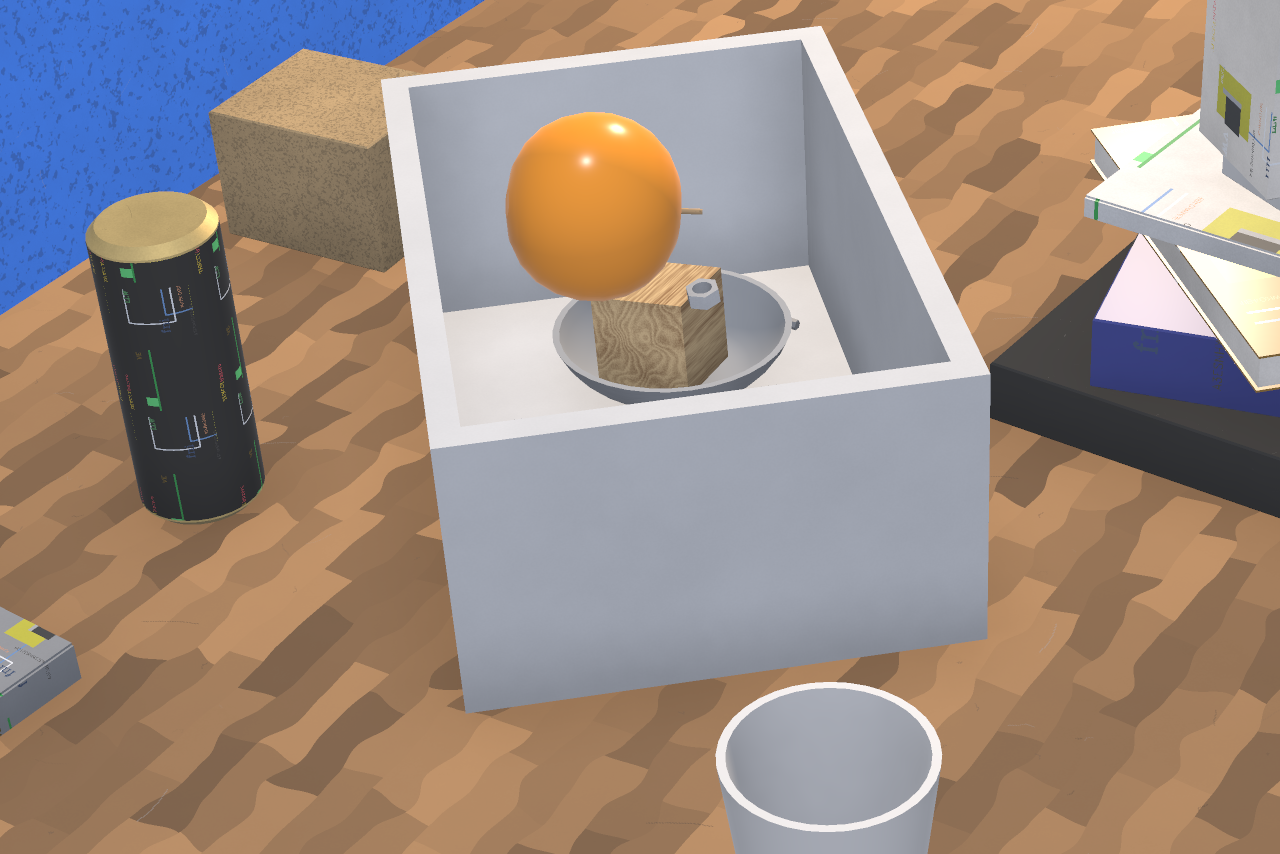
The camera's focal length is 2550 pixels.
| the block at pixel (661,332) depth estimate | 43 inches. |
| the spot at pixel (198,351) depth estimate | 40 inches. |
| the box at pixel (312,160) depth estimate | 48 inches. |
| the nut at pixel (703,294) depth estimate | 42 inches. |
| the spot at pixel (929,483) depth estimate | 37 inches. |
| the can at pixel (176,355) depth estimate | 40 inches. |
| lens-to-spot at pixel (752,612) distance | 37 inches. |
